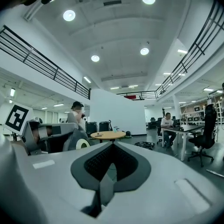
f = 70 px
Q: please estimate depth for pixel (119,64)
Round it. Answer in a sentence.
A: That's 4.6 m.
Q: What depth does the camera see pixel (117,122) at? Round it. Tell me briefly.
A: 4.0 m, roughly.
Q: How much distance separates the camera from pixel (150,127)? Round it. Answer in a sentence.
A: I'd estimate 5.1 m.
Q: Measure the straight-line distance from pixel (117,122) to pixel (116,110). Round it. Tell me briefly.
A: Around 0.7 m.
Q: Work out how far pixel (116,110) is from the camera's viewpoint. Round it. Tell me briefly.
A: Estimated at 4.1 m.
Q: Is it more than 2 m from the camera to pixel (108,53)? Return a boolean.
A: true
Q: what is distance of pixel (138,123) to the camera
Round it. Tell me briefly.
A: Roughly 3.8 m from the viewpoint.
